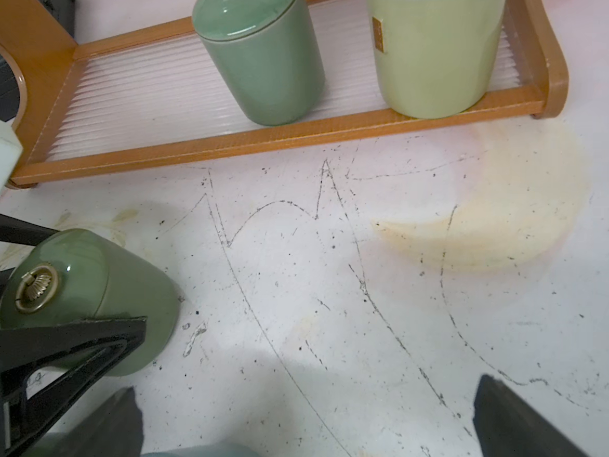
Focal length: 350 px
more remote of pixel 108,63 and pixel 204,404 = pixel 108,63
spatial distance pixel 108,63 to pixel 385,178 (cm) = 37.5
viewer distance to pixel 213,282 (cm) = 26.6
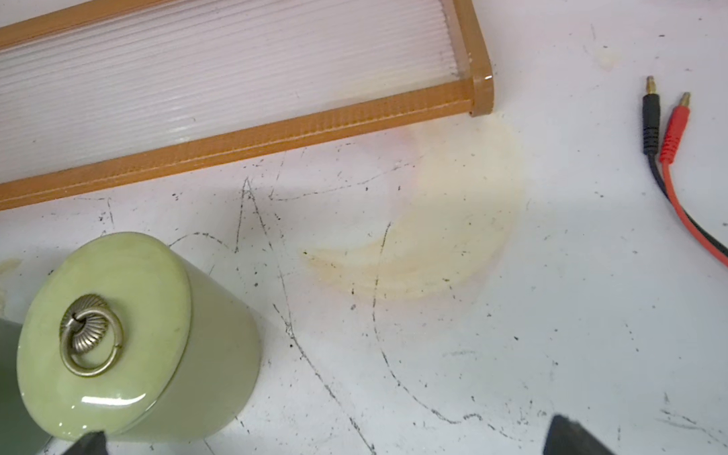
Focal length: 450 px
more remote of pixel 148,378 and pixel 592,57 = pixel 592,57
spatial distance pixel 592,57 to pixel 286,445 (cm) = 27.8
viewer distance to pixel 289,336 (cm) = 25.6
